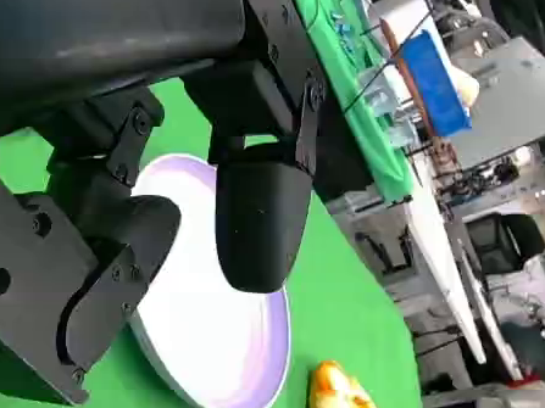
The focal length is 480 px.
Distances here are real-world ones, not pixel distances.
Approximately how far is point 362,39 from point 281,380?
1077 millimetres

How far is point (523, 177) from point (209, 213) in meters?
4.528

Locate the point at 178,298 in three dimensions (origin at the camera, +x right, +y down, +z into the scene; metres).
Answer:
(-0.066, 0.066, 0.338)

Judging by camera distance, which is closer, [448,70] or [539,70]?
[448,70]

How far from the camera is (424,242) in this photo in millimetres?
1234

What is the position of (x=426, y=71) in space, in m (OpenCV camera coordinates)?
(0.328, -0.286, 1.024)

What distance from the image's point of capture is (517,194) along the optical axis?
14.275ft

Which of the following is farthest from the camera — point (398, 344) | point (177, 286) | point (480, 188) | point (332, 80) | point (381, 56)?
point (480, 188)

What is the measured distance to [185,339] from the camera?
32.8 cm

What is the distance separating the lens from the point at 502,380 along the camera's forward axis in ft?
8.924

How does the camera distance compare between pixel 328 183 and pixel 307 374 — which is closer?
pixel 307 374

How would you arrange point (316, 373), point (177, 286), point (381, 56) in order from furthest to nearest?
point (381, 56), point (316, 373), point (177, 286)

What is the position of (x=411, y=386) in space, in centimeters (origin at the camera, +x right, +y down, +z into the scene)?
(22.0, 29.1, 78.5)

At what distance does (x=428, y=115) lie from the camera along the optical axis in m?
1.055

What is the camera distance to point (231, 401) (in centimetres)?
33.6

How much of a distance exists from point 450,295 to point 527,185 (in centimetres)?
353.9

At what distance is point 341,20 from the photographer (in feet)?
3.370

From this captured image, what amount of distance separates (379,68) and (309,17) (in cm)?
18.1

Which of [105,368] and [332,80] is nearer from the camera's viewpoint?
[105,368]

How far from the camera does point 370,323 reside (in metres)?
0.723

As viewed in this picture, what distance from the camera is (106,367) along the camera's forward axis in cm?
26.0

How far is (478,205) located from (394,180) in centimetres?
374.3

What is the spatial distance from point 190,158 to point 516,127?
1272 millimetres
